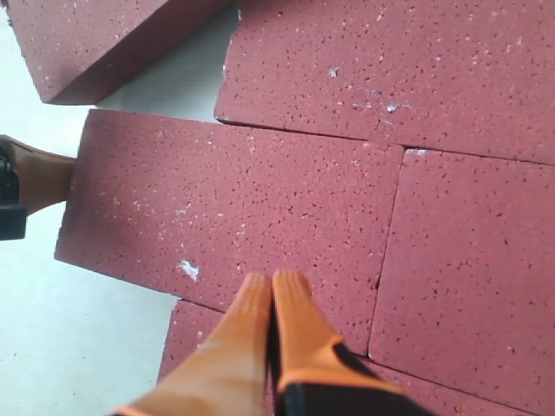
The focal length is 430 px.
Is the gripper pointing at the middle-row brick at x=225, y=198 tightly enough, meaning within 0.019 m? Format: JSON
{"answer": false}
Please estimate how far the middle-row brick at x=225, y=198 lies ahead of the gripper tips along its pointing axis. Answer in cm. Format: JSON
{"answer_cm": 15.7}
